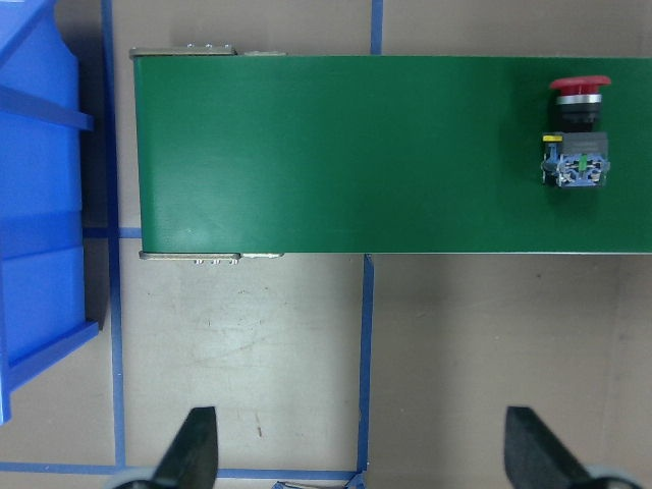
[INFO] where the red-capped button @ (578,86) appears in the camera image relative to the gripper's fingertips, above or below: above
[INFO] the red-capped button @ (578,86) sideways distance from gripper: right: 16.9cm
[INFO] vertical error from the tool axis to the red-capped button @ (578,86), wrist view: up: 15.3cm
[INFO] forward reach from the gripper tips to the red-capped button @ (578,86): 20.5cm
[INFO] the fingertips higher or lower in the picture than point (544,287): lower
